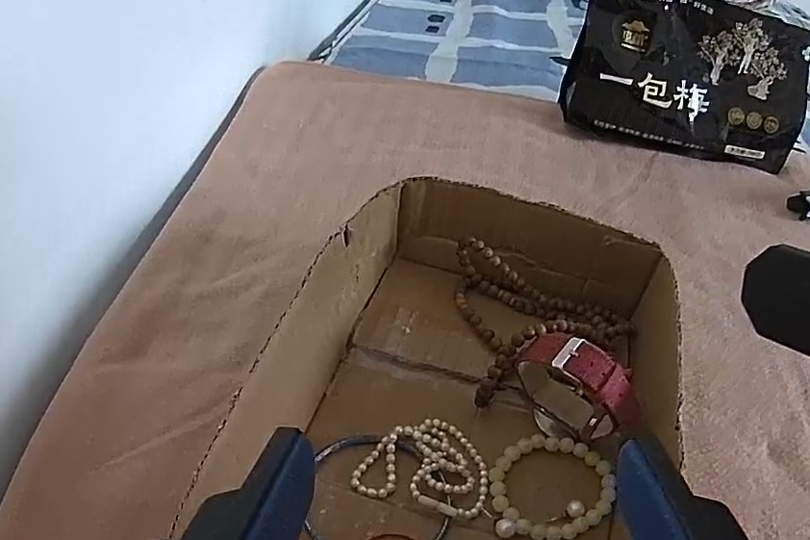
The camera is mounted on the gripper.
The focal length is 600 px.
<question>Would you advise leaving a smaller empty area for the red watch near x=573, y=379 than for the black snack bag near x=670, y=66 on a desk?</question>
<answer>Yes</answer>
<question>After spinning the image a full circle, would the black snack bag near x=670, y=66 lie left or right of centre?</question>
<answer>Right</answer>
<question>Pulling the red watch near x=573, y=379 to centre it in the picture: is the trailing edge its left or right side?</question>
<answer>Right</answer>
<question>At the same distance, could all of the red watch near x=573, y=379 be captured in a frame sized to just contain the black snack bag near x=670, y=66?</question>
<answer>Yes</answer>
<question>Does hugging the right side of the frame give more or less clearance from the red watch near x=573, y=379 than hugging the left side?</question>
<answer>Less</answer>
